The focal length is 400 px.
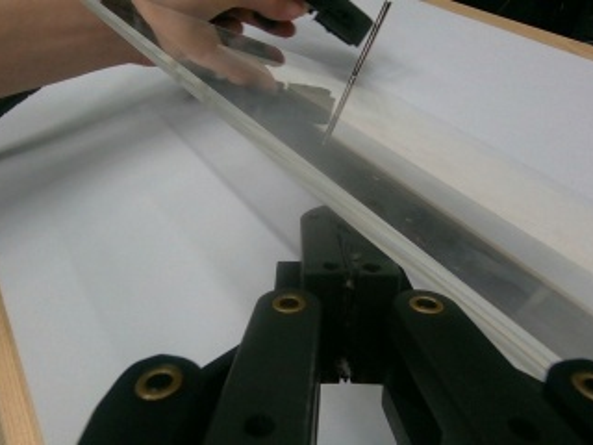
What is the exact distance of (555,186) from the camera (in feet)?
0.869

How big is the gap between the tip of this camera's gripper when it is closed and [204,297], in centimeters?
12.7

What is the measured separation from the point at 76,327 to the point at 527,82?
15.43 inches

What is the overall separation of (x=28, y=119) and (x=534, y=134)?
42.1 cm

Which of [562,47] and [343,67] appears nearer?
[343,67]

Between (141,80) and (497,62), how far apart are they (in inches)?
13.45

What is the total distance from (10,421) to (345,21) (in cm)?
32.7

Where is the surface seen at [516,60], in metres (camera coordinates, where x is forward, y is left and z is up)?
(0.381, -0.208, 0.154)

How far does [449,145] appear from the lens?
0.976ft

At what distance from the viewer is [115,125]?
33.9 cm

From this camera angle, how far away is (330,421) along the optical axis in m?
0.173

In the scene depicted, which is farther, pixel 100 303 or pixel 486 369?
pixel 100 303

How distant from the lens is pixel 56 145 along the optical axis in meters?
0.324

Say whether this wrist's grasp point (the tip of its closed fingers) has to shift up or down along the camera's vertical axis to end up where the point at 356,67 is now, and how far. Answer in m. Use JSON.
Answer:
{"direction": "up", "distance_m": 0.142}

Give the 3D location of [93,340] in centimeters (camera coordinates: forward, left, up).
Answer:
(20.5, 10.4, -6.0)

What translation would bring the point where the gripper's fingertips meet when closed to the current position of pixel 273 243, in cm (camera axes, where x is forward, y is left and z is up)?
(13.0, 2.2, -0.6)

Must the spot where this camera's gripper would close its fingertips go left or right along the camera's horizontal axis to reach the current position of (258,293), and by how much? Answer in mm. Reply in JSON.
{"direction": "left", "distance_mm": 29}

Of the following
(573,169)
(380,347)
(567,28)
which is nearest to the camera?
(380,347)

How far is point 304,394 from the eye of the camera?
0.176 ft

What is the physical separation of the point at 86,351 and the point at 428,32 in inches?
17.03

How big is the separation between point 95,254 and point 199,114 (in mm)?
156

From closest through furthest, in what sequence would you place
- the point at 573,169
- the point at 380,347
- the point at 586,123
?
the point at 380,347
the point at 573,169
the point at 586,123

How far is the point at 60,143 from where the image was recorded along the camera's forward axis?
0.325 m

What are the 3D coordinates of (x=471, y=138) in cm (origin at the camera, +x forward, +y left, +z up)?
(30.3, -13.2, 6.3)

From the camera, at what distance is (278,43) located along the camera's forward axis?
424 millimetres

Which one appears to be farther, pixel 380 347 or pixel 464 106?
pixel 464 106

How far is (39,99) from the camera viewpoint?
14.84 inches
